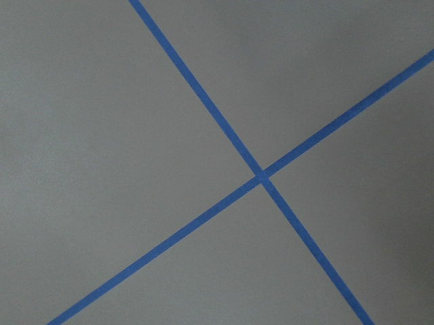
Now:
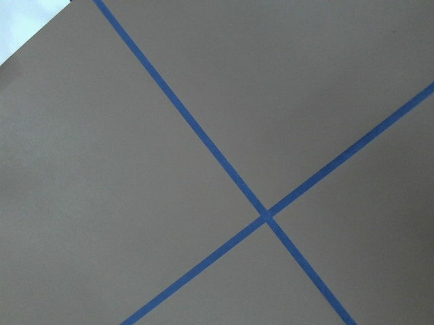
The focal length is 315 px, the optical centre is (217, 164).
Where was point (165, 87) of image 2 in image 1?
[155, 28]
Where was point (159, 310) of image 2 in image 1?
[140, 274]
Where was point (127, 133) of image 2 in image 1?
[110, 78]
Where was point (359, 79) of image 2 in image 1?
[372, 29]
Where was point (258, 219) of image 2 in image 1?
[252, 179]
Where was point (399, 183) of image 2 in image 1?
[407, 145]
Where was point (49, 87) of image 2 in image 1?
[21, 23]
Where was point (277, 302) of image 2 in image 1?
[268, 269]
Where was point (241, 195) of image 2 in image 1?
[235, 152]
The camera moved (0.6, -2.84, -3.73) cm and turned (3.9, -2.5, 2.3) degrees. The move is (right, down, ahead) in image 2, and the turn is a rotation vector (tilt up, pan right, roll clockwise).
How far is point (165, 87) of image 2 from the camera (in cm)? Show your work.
Same point in image 1: (155, 28)
Lens distortion: small
Without the rotation = (155, 28) rotated by (-3.9, 2.5, -2.3) degrees = (166, 56)
Shift in y = 56 − 87 = -31 px
Pixels from centre = 56 − 164 = -108 px
Depth = (focal length × move down − pixels from centre × move ahead) / shift = (315 × (-2.84) − (-108) × (-3.73)) / (-31) = (-894.6 − 402.84) / (-31) = -1297.44 / (-31) = 41.9 cm
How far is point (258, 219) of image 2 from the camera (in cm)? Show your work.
Same point in image 1: (252, 179)
Lens distortion: small
Without the rotation = (252, 179) rotated by (-3.9, 2.5, -2.3) degrees = (267, 199)
Shift in y = 199 − 219 = -20 px
Pixels from centre = 199 − 164 = 35 px
Depth = (focal length × move down − pixels from centre × move ahead) / shift = (315 × (-2.84) − 35 × (-3.73)) / (-20) = (-894.6 − (-130.55)) / (-20) = -764.05 / (-20) = 38.2 cm
